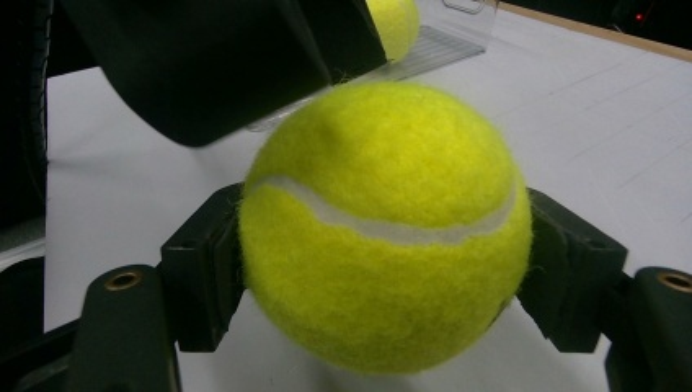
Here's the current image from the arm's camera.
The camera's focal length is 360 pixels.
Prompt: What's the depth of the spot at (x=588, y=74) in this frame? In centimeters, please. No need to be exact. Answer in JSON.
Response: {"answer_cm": 30}

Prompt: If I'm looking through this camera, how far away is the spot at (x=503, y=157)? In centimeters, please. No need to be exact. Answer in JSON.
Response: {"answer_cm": 6}

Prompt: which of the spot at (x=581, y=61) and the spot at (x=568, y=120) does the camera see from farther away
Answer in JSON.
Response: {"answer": "spot at (x=581, y=61)"}

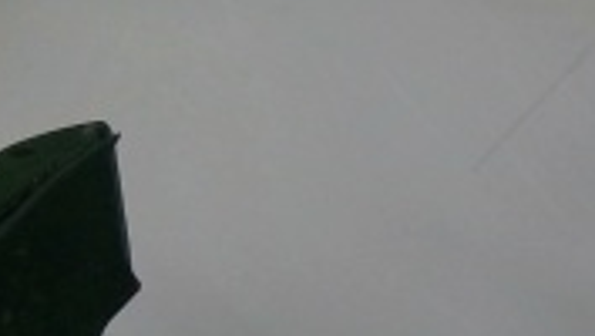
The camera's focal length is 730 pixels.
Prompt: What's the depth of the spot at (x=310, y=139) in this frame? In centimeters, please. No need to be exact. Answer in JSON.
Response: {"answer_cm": 21}

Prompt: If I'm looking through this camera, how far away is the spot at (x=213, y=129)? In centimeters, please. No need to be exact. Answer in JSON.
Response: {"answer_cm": 22}

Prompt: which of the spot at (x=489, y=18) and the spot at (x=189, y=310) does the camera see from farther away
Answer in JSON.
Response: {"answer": "spot at (x=489, y=18)"}

